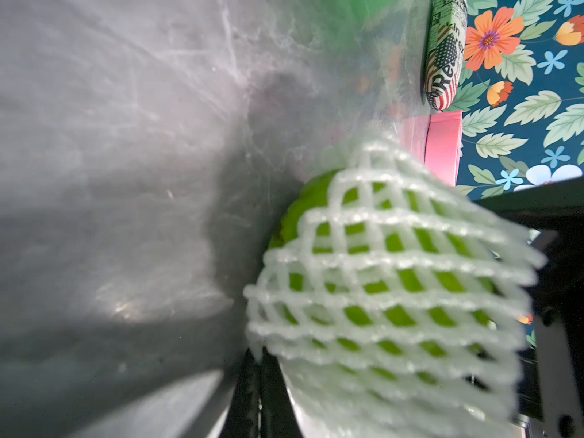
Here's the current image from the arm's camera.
Is point (203, 365) or point (541, 60) the nearer one? Format: JSON
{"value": "point (203, 365)"}
camera to point (537, 115) distance pls
[centimetres] Format: JSON
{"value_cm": 50.7}
From this vantage point, how far off is point (129, 399), in centimetres? Format: JSON
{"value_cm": 5.8}
Where along the depth axis is point (381, 42), counting from the camera, in centimetres? Format: JSON
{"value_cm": 20.1}
Could you check if point (259, 46) is closer to the camera than 20 cm? Format: JSON
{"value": true}
